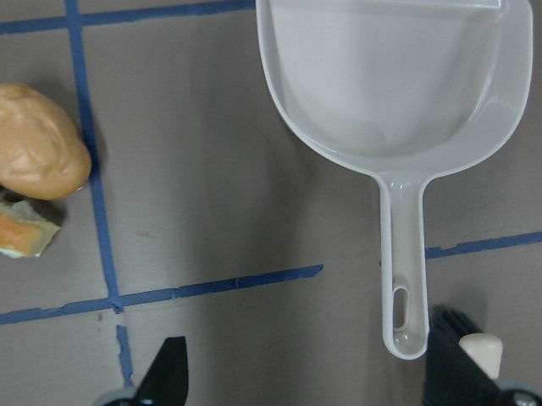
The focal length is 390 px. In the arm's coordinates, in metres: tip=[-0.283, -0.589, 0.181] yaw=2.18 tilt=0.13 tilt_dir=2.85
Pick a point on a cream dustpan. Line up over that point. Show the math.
Cream dustpan: at (405, 90)
Going straight down, the gripper lands at: (267, 260)
Gap right in the image ≈ 0.126 m
Gap up in the image ≈ 0.150 m
Image right, in the arm's axes = (cos(yaw), sin(yaw)) = (cos(2.18), sin(2.18)) = (-0.572, 0.820)
Image up, in the arm's axes = (-sin(yaw), cos(yaw)) = (-0.820, -0.572)
Move = gap right * image right + gap up * image up = 0.126 * (-0.572, 0.820) + 0.150 * (-0.820, -0.572) = (-0.195, 0.018) m
Target = tip + move = (-0.283, -0.589) + (-0.195, 0.018) = (-0.478, -0.571) m
Distance to move = sqrt((-0.195)^2 + 0.018^2) = 0.196 m
Lined up to begin with (within 0.02 m)? 0.196 >= 0.02, so no
